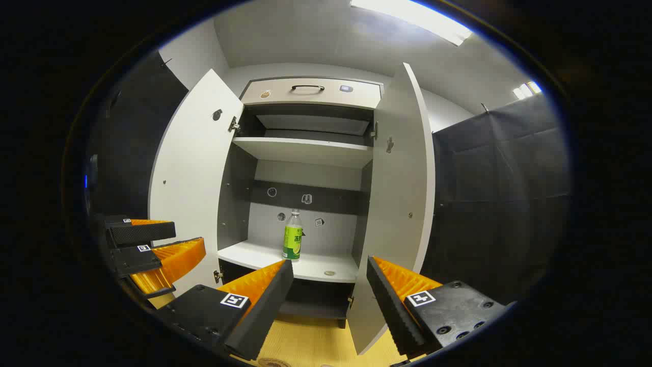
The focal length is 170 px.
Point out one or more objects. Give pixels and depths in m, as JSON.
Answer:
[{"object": "bottle", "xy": [292, 235], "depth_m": 0.511}]

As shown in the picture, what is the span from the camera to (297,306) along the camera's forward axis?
46.0cm

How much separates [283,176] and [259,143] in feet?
0.738

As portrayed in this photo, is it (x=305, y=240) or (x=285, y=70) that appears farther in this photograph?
(x=285, y=70)

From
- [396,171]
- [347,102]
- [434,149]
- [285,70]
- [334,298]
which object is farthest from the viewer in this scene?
[285,70]

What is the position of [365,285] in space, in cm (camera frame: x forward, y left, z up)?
(33.1, -9.8, -27.7)

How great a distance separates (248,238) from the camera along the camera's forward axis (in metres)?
0.646

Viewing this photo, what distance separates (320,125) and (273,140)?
25.6 cm

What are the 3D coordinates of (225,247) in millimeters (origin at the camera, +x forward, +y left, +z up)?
(464, 364, -244)

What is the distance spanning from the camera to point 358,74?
1465mm

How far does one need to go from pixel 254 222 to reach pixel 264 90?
617 mm

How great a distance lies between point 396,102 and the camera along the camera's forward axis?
11.43 inches

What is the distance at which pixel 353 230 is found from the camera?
25.66 inches

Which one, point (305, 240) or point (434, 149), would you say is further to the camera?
point (434, 149)

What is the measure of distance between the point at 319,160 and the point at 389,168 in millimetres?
352

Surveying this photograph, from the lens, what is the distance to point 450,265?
69.1cm

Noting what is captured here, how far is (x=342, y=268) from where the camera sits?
0.489 metres

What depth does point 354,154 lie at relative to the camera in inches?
20.21
